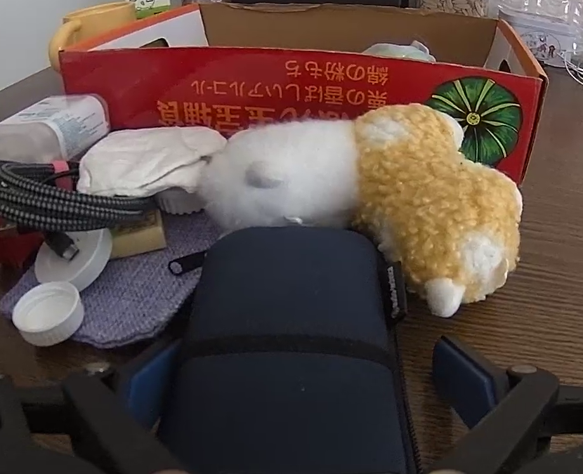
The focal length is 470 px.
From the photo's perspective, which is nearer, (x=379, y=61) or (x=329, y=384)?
(x=329, y=384)

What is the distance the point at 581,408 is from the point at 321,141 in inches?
5.70

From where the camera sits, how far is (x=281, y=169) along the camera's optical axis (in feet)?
0.598

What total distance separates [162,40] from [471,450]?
0.448 metres

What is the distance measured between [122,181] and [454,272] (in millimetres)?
144

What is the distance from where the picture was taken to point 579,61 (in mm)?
534

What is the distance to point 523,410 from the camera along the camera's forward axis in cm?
7.3

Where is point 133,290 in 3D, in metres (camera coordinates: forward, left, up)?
(0.192, 0.067, -0.023)

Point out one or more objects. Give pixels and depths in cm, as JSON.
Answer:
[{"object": "lilac knitted mat", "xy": [133, 292], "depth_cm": 19.0}, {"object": "open red cardboard box", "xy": [304, 99], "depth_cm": 26.7}, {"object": "navy fabric zip case", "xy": [295, 334], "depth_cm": 12.2}, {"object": "white-and-yellow plush toy", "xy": [374, 188], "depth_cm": 18.3}, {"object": "white bottle cap", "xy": [49, 315], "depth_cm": 16.4}]

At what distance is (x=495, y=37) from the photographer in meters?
0.397

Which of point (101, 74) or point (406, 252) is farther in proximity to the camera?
point (101, 74)

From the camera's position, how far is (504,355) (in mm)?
161

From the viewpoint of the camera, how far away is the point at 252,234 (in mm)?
172

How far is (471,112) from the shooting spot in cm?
24.0

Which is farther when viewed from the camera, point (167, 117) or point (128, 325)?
point (167, 117)

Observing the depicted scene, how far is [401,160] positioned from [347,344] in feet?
0.288

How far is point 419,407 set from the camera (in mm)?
146

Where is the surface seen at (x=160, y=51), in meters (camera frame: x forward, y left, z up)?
(0.274, 0.083, 0.116)
